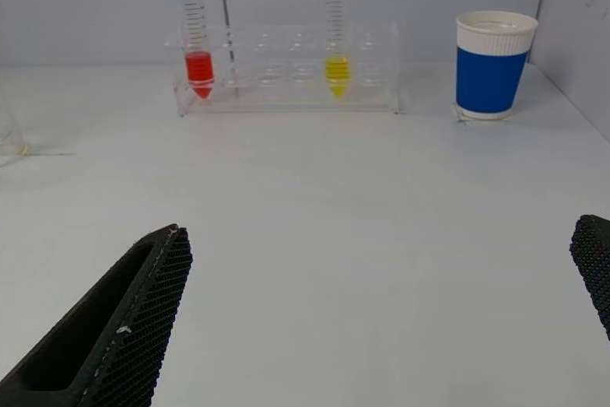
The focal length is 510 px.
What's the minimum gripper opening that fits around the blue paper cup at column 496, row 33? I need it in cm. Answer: roughly 6.3 centimeters
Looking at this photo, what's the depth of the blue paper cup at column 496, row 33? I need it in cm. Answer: That's 45.7 centimeters.
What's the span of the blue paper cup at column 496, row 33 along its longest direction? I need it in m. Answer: Around 0.111 meters, longest side.
